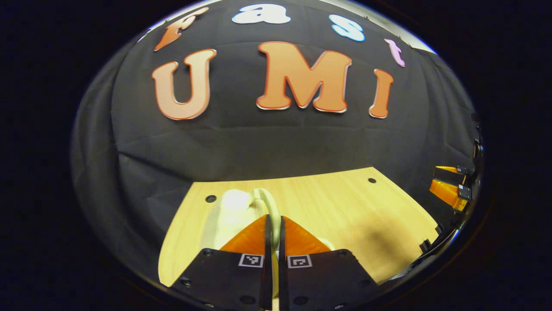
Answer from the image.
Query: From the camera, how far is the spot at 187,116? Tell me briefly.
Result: It's about 0.477 m away.
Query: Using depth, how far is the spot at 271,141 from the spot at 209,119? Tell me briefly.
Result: Somewhere around 0.297 m.
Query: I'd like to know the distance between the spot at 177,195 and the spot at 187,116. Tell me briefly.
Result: About 0.579 m.
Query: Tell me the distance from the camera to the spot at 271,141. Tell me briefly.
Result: Somewhere near 0.603 m.
